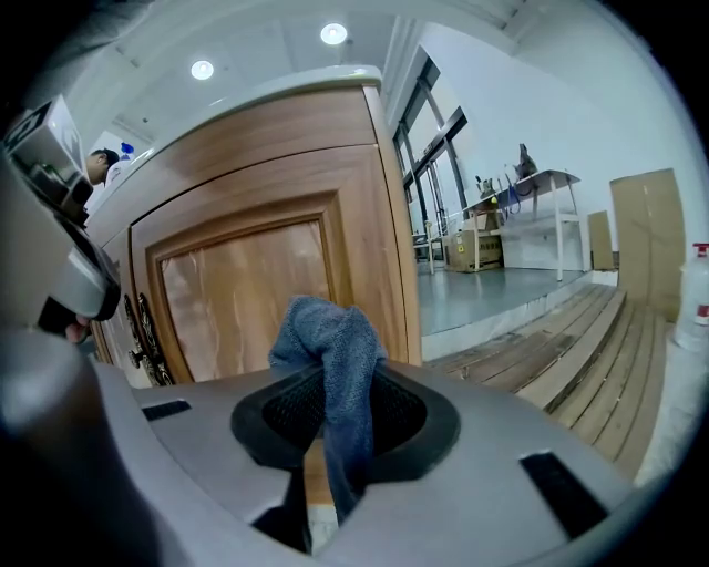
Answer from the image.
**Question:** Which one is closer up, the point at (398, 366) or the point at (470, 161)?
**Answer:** The point at (398, 366).

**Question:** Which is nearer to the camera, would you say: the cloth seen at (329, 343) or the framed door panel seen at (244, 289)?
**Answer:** The cloth.

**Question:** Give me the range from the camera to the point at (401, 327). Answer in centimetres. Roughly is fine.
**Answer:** 12 centimeters.

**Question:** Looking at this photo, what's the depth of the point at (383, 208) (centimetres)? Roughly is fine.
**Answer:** 11 centimeters.

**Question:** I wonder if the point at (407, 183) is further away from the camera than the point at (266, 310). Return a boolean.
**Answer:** True

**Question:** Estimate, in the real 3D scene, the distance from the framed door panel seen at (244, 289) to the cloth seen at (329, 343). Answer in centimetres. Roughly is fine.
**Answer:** 9 centimeters.

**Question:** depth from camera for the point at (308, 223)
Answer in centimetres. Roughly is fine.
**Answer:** 11 centimeters.

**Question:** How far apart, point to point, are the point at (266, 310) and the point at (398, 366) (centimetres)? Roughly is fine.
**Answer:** 10 centimeters.

